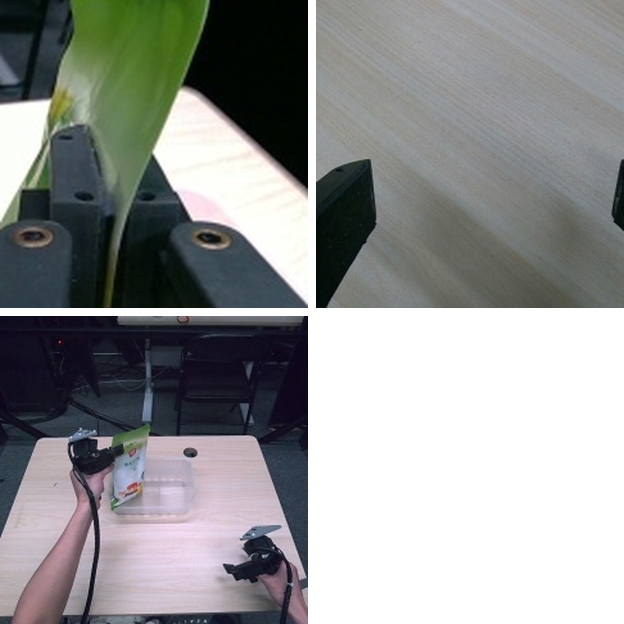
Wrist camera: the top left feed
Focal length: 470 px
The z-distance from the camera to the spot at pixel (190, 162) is 51 cm.
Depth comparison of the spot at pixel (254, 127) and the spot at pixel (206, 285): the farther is the spot at pixel (254, 127).
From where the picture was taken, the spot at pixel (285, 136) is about 80 cm away.
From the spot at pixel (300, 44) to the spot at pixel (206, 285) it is 76 cm.
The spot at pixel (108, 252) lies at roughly 9 cm from the camera.
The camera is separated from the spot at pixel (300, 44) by 77 cm.
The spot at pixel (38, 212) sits 9 cm from the camera.
